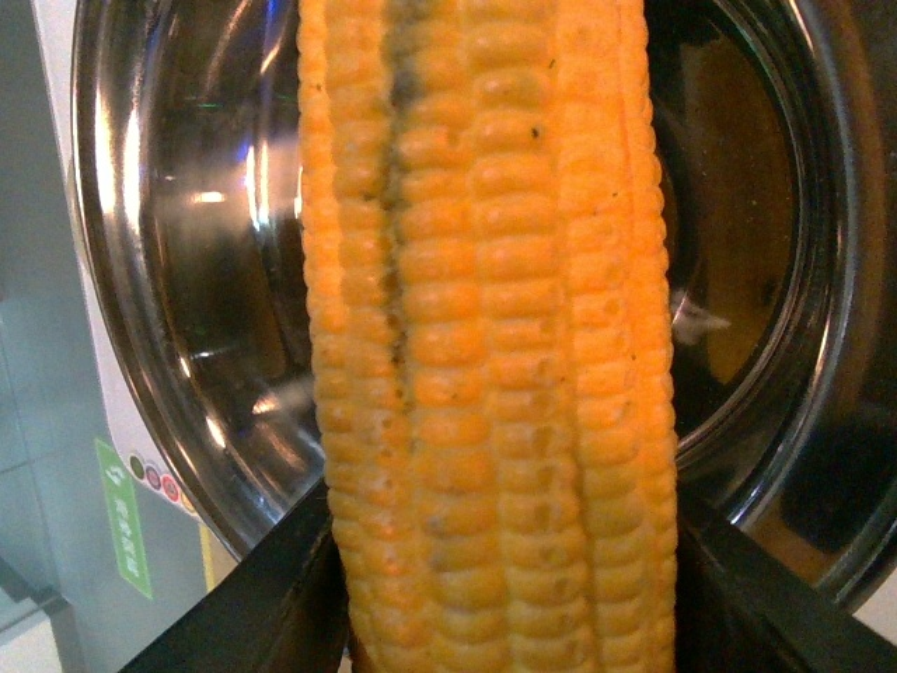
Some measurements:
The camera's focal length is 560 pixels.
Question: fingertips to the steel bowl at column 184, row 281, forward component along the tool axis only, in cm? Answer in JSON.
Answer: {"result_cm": 11.4}

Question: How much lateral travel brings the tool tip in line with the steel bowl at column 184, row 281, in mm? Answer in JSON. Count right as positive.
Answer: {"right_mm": -106}

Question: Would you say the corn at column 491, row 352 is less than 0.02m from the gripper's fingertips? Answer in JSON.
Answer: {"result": false}

